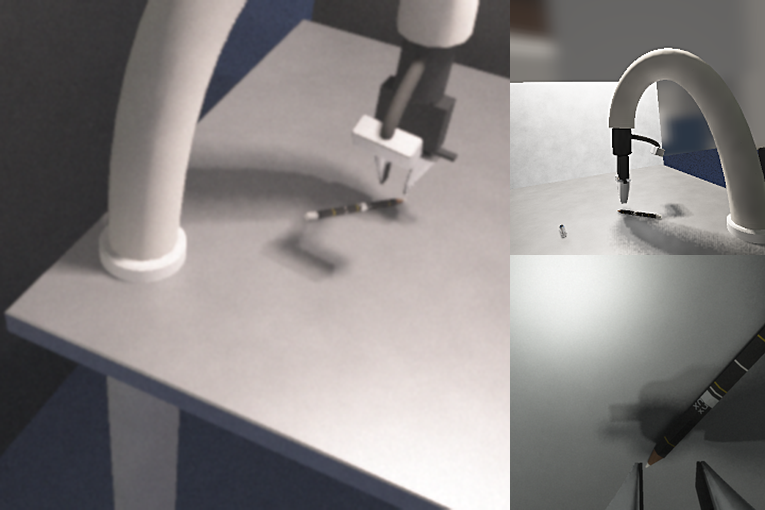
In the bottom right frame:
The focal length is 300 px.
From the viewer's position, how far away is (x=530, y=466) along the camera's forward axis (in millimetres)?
186

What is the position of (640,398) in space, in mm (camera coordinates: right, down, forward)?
(2, 9, 164)

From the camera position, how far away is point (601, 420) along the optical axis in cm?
17.0

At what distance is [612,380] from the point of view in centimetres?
15.9

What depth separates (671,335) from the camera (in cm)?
14.8

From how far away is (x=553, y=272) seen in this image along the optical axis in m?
0.135

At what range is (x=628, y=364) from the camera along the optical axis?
0.155 metres

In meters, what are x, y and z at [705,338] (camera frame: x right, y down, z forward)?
(0.034, -0.022, 0.149)

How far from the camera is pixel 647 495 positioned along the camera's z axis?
0.643 feet

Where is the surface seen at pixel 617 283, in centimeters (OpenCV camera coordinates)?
(-0.9, -4.5, 13.7)

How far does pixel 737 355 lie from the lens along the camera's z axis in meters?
0.153

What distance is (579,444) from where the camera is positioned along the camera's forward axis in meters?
0.178

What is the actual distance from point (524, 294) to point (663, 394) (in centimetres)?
8.5

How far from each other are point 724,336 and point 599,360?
0.064 metres
